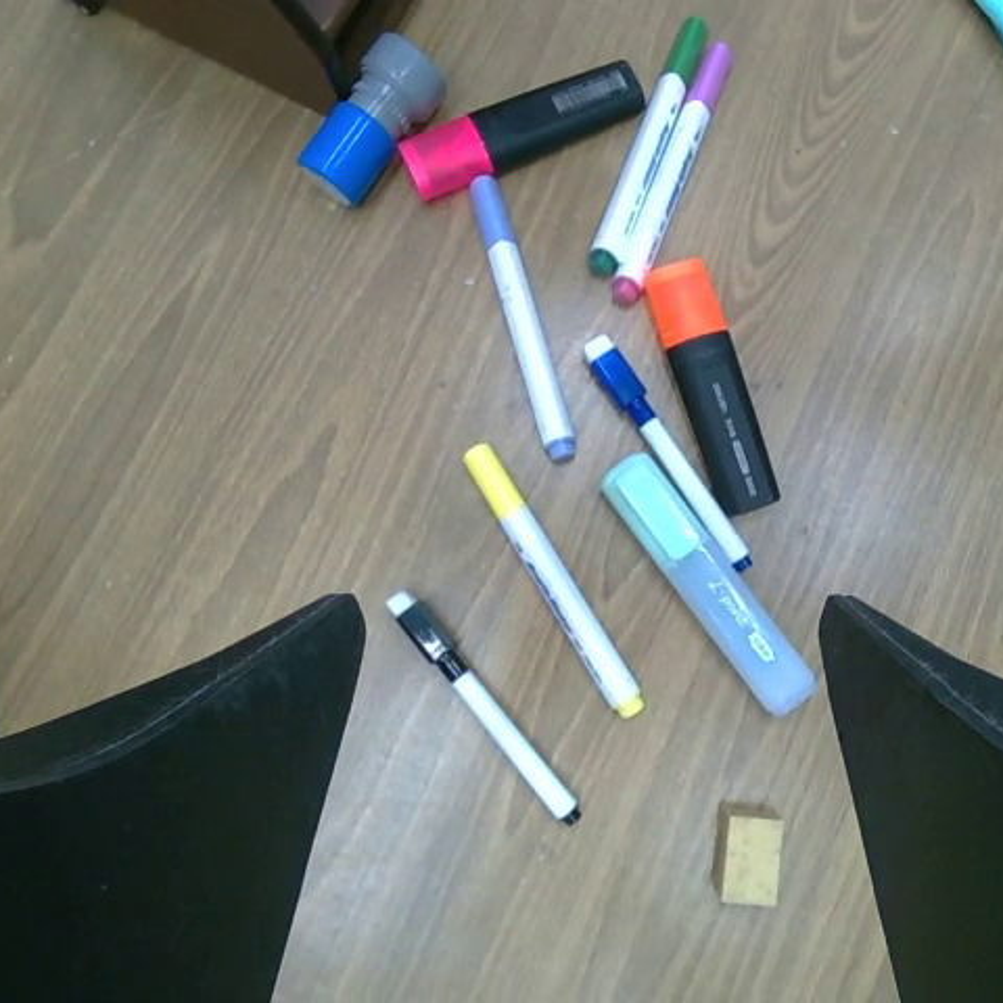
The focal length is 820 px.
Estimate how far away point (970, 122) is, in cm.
36.8
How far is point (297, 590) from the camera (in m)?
0.324
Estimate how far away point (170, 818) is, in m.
0.088
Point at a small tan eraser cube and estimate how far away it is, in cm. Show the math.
Position in the image: (751, 857)
Opposite edges: (715, 852), (779, 857)
Size in pixels = √((779 - 715)² + (857 - 852)²) = 64 px
Actual size ≈ 2.5 cm
Distance from the camera = focal length · actual size / size in pixels = 820 · 2.5 / 64 = 32.0 cm
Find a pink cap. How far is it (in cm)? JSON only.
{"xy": [446, 159], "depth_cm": 33.3}
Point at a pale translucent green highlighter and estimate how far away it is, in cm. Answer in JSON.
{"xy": [707, 586], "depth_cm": 31.9}
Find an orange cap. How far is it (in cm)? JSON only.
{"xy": [688, 306], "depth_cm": 33.1}
